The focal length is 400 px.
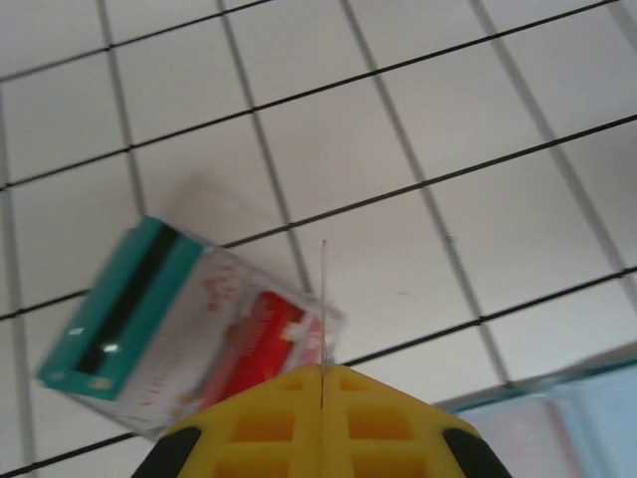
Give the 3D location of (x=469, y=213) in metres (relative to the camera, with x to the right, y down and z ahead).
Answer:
(0.105, -0.019, 0.271)

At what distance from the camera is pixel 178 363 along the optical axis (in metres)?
0.201

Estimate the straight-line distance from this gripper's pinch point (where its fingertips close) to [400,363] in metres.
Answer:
0.168

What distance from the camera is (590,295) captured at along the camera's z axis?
252mm

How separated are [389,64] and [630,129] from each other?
0.181m

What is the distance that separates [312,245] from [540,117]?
194 mm

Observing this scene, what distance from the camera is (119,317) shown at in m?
0.199

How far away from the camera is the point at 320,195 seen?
281mm

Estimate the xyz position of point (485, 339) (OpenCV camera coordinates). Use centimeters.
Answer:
(10.7, 6.2, 24.8)

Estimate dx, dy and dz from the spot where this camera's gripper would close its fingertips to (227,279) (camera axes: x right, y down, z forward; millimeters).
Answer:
(-50, -14, 119)

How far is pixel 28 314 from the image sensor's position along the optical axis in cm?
27.1

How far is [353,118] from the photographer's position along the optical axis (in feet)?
0.972

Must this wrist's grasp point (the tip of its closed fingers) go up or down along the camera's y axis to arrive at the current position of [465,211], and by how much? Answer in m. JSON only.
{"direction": "up", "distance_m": 0.055}

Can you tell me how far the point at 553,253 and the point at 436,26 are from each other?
199 mm

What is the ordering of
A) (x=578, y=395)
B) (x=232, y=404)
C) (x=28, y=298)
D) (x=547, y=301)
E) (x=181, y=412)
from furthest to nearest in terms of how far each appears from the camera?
(x=28, y=298) → (x=547, y=301) → (x=578, y=395) → (x=181, y=412) → (x=232, y=404)

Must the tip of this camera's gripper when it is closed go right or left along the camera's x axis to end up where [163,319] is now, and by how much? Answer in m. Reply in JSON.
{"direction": "left", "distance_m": 0.081}

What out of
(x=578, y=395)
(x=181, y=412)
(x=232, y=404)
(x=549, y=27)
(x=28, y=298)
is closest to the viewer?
(x=232, y=404)

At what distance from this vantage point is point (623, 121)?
0.283 metres

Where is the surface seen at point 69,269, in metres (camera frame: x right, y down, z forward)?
(-0.176, 0.020, 0.278)

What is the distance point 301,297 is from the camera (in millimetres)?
243

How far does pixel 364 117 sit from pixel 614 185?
18.1 cm

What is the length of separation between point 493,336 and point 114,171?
11.49 inches

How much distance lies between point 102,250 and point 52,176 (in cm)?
7.6

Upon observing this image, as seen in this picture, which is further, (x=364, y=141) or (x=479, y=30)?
(x=479, y=30)

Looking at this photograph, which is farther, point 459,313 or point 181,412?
point 459,313

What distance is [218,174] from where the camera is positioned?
0.953 ft

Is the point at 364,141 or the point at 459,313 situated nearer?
the point at 459,313
